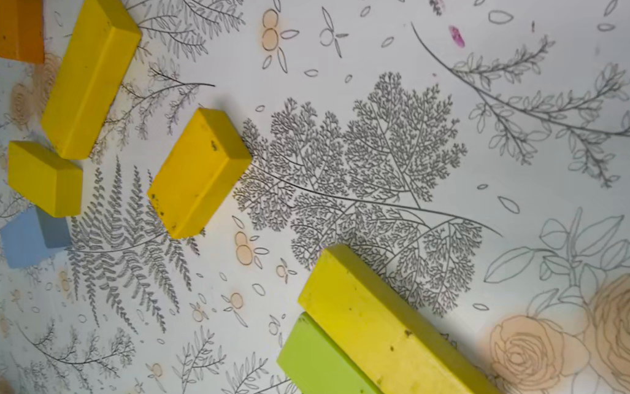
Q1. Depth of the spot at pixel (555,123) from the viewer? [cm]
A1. Somewhere near 12.3 cm.

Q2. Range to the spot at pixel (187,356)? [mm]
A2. Maybe 248 mm.

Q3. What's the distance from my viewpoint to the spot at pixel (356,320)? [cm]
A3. Depth: 15.8 cm.

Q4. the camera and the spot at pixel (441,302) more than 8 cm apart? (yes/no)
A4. Yes

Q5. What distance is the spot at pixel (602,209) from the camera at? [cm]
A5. It's about 11.5 cm away.

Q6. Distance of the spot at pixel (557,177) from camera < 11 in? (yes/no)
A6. Yes

